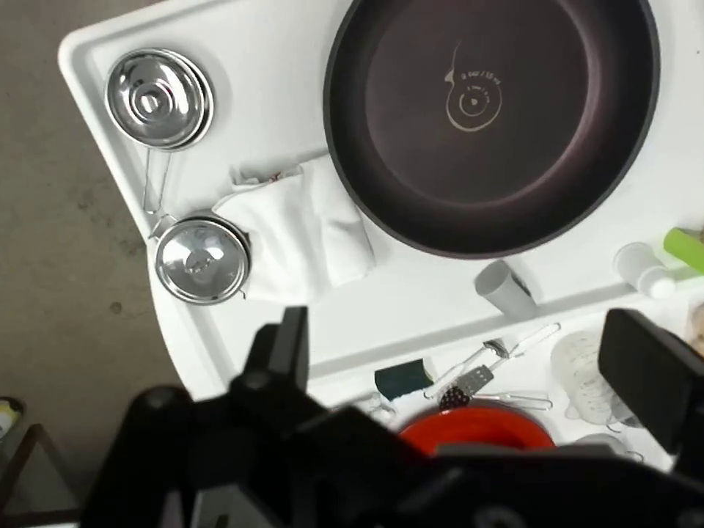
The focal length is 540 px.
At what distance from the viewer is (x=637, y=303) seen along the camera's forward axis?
637mm

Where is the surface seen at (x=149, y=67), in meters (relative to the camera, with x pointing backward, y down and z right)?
(-0.508, -0.186, -0.191)

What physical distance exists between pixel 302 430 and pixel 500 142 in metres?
0.53

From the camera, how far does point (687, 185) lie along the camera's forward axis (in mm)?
592

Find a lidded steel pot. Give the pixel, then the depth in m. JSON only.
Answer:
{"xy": [202, 262], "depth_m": 0.589}

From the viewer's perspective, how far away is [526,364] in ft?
2.25

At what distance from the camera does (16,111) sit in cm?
127.6

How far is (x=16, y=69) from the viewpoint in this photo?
4.059 feet

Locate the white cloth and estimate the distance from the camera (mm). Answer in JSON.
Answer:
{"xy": [302, 228], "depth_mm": 576}

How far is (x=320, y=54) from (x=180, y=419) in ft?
1.63

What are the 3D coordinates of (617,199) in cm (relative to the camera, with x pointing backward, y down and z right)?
(-59.7, -7.2, 29.3)

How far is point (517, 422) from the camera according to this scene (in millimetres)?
692

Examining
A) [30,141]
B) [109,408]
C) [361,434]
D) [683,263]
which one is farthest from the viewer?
[109,408]

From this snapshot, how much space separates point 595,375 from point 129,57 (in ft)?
1.98

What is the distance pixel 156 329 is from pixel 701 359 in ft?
5.14

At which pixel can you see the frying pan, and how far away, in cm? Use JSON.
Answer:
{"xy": [482, 109], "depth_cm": 55.6}

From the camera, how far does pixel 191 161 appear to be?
581 millimetres

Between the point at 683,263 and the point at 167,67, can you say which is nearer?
the point at 167,67

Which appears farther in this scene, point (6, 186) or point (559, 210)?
point (6, 186)

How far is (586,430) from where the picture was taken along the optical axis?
0.73 metres
